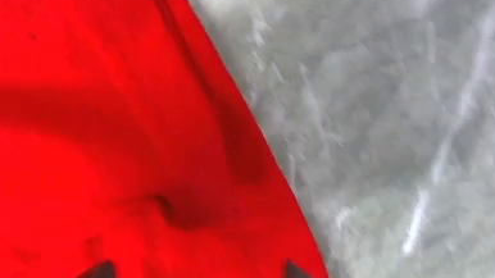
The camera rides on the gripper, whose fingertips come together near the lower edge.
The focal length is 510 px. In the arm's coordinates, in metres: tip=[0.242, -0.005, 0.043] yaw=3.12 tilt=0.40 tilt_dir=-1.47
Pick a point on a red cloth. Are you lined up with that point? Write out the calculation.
Red cloth: at (21, 113)
Spot straight below the gripper: (205, 226)
Gap right in the picture ≈ -0.058 m
Gap up in the picture ≈ 0.041 m
Picture right, in the arm's axes = (cos(yaw), sin(yaw)) = (cos(3.12), sin(3.12)) = (-1.000, 0.022)
Picture up, in the arm's axes = (-sin(yaw), cos(yaw)) = (-0.022, -1.000)
Move = gap right × picture right + gap up × picture up = -0.058 × (-1.000, 0.022) + 0.041 × (-0.022, -1.000) = (0.057, -0.042) m
Target = tip + move = (0.242, -0.005) + (0.057, -0.042) = (0.299, -0.047) m
Length of the move = √(0.057² + (-0.042)²) = 0.071 m
Lined up (within 0.02 m)? 0.071 ≥ 0.02, so no
